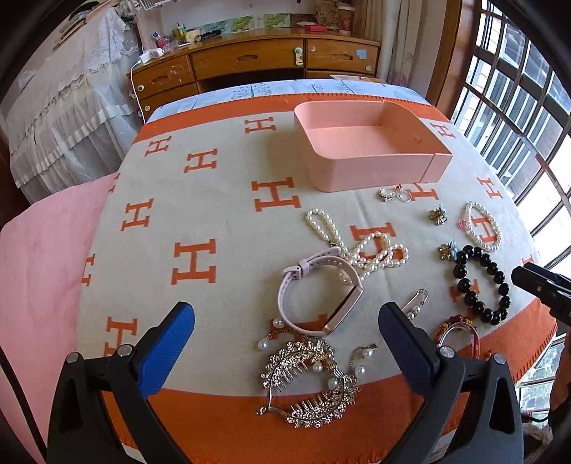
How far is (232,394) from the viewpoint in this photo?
13.6 centimetres

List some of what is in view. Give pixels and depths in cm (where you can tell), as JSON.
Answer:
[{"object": "pearl necklace", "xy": [359, 249]}, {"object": "pink cloth", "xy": [39, 257]}, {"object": "pearl bracelet", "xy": [483, 227]}, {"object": "red bangle", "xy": [458, 334]}, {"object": "empty pink box", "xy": [367, 150]}, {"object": "gold hair comb", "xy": [310, 382], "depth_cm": 14.0}]

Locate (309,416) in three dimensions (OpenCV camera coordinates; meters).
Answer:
(0.019, 0.129, 0.124)

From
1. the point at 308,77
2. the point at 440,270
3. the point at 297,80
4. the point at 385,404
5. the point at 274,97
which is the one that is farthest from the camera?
the point at 308,77

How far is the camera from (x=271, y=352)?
154mm

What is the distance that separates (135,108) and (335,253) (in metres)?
1.247

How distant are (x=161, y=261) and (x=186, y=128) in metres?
0.251

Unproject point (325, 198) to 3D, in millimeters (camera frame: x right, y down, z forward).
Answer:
(43, -45, 222)

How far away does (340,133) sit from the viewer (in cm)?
28.0

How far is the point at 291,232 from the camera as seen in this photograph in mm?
204

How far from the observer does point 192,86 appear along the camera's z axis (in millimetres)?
768

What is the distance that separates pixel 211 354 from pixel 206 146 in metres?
0.268

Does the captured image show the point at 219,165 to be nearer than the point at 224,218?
No

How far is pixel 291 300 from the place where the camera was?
173 millimetres

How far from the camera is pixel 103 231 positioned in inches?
8.64

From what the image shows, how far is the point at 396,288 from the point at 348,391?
96 mm

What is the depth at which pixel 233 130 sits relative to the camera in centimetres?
29.8

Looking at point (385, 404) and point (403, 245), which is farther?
point (403, 245)
